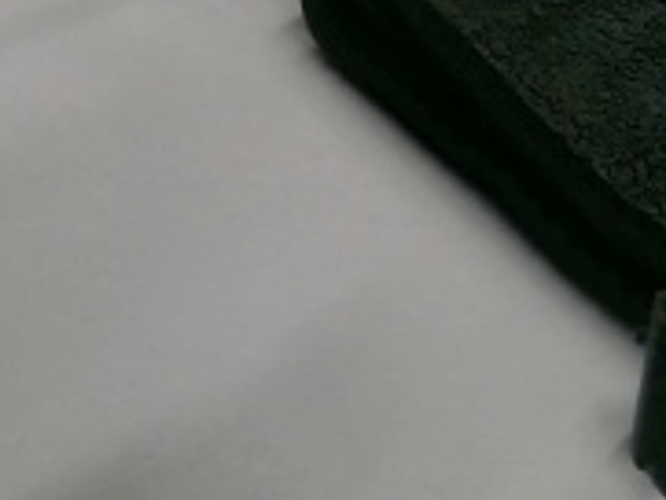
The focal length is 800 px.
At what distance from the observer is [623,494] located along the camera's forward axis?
152mm

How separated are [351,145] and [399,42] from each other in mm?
26

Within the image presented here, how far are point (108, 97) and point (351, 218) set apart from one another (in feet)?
0.205

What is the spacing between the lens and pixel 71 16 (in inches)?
7.63

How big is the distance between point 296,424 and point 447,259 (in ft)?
0.176

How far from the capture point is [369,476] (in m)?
0.141

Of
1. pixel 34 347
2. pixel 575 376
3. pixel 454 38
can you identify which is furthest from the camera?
pixel 454 38

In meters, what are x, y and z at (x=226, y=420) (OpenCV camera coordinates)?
(-0.019, 0.030, 0.140)

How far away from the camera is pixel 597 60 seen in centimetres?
20.1

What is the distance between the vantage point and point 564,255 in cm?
17.7

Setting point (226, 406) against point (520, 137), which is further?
point (520, 137)

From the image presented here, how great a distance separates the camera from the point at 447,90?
186 mm

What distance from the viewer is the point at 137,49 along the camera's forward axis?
0.631 feet

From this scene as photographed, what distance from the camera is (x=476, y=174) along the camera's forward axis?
0.188 metres

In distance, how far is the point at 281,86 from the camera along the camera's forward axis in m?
0.197

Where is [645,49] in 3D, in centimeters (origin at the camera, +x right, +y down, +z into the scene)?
(7.4, -4.8, 20.7)

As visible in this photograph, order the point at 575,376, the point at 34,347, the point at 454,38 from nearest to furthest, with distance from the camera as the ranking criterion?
1. the point at 34,347
2. the point at 575,376
3. the point at 454,38

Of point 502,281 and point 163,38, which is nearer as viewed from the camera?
point 502,281

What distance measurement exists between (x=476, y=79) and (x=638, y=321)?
0.201 ft

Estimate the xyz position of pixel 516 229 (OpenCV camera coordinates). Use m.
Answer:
(0.040, -0.004, 0.187)

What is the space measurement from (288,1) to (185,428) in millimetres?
128

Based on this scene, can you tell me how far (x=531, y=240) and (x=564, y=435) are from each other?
0.047 m

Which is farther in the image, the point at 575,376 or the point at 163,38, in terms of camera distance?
the point at 163,38
